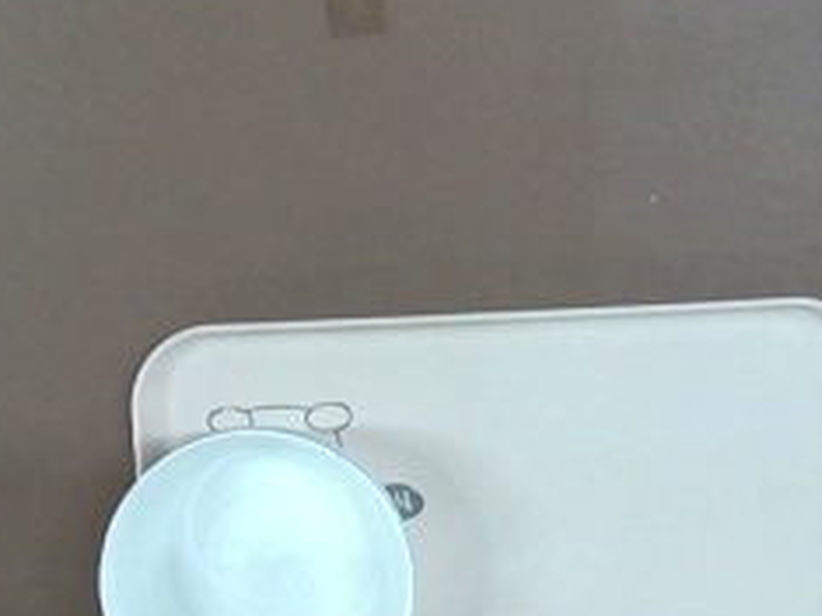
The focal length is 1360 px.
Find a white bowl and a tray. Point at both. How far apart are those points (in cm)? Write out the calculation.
White bowl: pixel (253, 582), depth: about 55.5 cm
Tray: pixel (634, 495), depth: about 56.5 cm
Difference in the image plane: about 16.1 cm
Depth difference = 56.5 - 55.5 = 1.0 cm
Distance = sqrt(difference in the image plane^2 + depth difference^2) = sqrt(16.1^2 + 1.0^2) = 16.1 cm
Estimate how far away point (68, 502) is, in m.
0.569
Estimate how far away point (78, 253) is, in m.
0.557
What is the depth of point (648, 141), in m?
0.550
